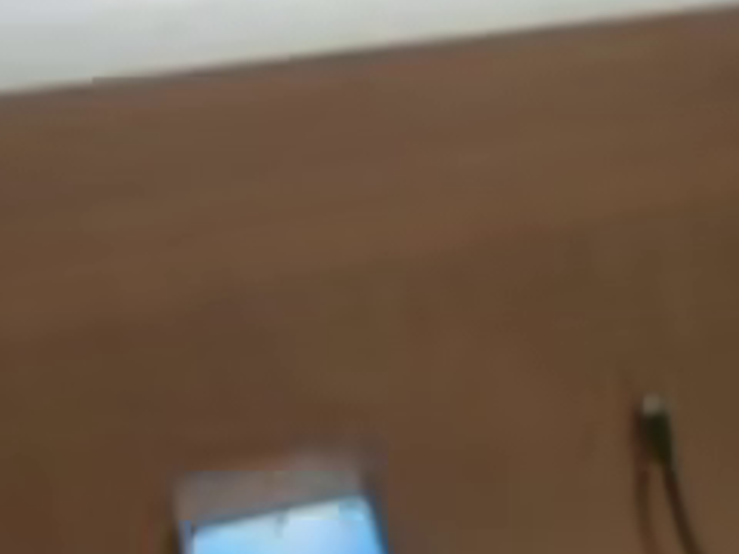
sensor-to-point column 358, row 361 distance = 43.9 cm.
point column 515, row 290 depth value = 47.2 cm.
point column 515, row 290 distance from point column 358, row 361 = 8.7 cm.
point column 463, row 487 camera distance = 40.8 cm.
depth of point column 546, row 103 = 55.3 cm.
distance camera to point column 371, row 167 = 50.9 cm.
